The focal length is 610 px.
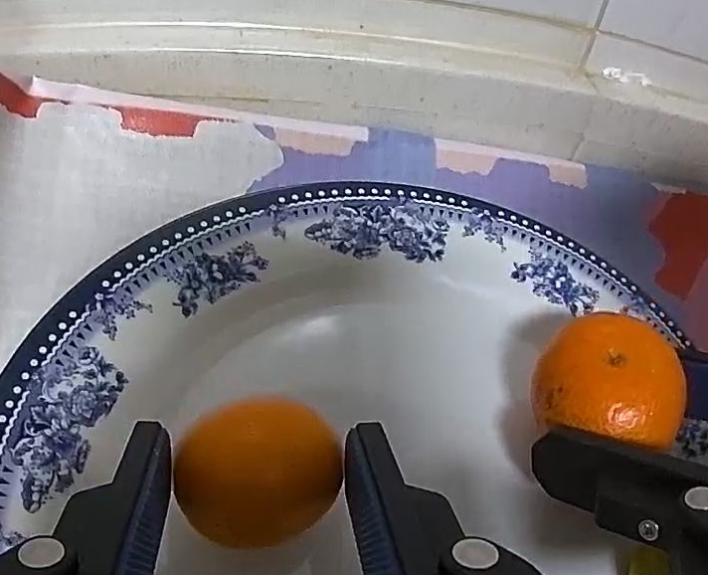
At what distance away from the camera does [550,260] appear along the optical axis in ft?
0.634

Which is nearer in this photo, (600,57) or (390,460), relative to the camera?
(390,460)

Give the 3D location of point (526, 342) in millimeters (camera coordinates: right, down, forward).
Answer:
(52, 16, 178)

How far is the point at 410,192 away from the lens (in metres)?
0.199

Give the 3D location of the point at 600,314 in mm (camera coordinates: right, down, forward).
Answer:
(67, 7, 158)

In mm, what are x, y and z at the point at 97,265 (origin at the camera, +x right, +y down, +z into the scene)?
(-71, -6, 160)

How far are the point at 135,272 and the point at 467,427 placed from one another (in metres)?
0.101

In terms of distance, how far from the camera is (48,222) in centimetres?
16.2

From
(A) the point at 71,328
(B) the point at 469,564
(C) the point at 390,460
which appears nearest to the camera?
(B) the point at 469,564

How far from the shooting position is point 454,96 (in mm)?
207

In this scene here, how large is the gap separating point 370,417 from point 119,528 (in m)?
0.087

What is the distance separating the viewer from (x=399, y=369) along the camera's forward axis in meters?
0.168

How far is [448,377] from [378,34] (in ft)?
0.382

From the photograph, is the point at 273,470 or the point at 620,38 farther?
the point at 620,38

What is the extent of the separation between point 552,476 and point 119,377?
11.0 cm

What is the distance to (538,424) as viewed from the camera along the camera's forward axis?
6.10 inches

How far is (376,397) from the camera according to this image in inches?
6.38

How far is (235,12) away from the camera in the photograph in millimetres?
189

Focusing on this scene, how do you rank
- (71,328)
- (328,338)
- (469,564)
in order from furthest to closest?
(328,338) > (71,328) > (469,564)

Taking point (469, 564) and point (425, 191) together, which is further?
point (425, 191)

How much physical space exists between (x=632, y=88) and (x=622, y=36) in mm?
21

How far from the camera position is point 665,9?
0.633ft

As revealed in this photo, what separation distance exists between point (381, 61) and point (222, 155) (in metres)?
0.062
